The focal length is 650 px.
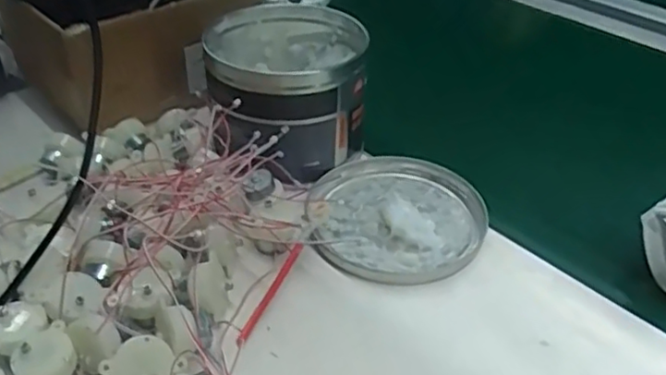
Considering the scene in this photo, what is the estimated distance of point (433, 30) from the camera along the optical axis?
142.1 cm

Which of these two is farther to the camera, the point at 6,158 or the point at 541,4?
the point at 541,4

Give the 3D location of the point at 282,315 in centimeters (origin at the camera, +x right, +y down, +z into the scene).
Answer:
(-3.2, 8.0, 40.7)

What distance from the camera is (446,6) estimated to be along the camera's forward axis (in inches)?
55.23

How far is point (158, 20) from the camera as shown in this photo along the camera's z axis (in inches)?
20.69

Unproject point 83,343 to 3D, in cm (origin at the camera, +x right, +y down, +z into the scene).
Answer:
(-13.7, 8.5, 35.3)

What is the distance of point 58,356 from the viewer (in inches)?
13.42

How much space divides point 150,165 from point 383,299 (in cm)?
18.5

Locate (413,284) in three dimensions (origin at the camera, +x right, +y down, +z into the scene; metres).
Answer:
(0.053, 0.065, 0.432)

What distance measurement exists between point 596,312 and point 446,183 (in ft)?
0.492

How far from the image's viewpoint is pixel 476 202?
493 mm

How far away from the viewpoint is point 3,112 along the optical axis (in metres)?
0.566

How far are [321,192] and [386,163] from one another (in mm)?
65

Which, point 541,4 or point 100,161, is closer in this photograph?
point 100,161

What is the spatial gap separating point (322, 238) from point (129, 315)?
0.141 m

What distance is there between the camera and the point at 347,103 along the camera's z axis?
489 mm

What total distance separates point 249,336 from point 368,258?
0.102 metres

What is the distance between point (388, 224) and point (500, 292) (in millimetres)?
92

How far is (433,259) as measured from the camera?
1.483 ft

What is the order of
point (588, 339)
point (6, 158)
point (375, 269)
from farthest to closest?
point (6, 158)
point (375, 269)
point (588, 339)

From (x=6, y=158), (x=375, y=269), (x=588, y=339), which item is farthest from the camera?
(x=6, y=158)

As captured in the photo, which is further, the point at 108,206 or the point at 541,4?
the point at 541,4

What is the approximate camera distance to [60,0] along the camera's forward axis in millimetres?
618
